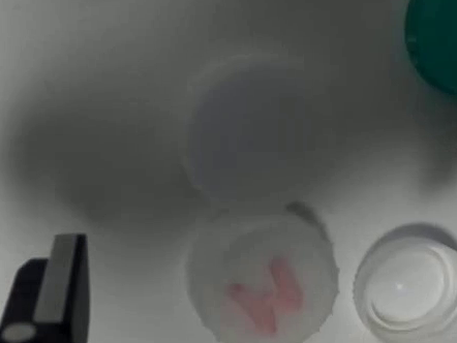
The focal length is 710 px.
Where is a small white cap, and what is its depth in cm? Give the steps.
Pixel: (408, 291)
Opposite edges: (397, 342), (421, 236)
Size in the image = sqrt((421 - 397)^2 + (342 - 236)^2) = 109 px
Real size: about 3.2 cm
Distance from the camera = focal length * real size / size in the image = 710 * 3.2 / 109 = 20.8 cm
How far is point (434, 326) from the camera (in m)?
0.204
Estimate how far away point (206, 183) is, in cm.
18.2
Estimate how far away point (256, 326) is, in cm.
18.7
